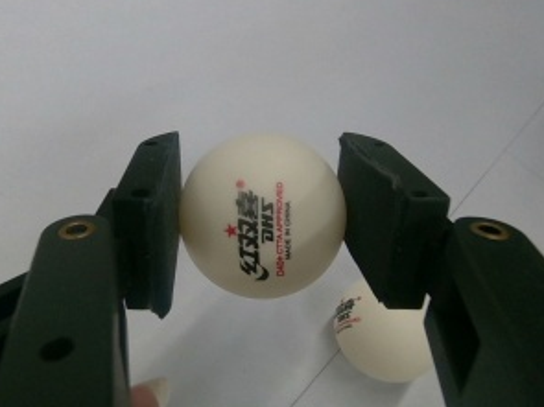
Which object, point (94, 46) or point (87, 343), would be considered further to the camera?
point (94, 46)

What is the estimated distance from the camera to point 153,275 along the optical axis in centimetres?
8.4

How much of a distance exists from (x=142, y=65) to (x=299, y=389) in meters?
0.19

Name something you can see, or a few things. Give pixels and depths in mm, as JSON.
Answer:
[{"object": "ball", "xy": [384, 337], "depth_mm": 144}]

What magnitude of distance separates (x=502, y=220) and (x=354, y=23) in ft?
0.56

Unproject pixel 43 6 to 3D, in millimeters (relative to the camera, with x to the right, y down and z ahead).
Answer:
(-141, -122, 232)

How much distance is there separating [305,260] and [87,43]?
7.97 inches

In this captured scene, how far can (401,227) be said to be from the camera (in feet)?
0.28

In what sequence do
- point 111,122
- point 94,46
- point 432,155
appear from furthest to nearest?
1. point 432,155
2. point 94,46
3. point 111,122

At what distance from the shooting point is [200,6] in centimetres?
26.7

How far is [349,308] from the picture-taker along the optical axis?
5.98 inches

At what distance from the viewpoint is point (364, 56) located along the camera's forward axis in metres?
0.28

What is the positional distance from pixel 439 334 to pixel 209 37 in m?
0.23

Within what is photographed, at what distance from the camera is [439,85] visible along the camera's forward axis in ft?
0.94

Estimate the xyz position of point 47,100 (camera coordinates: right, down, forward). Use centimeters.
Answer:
(-11.7, -5.4, 19.7)

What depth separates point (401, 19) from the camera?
319 millimetres

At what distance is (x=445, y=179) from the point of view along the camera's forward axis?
0.786 feet

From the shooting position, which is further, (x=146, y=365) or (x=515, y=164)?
(x=515, y=164)
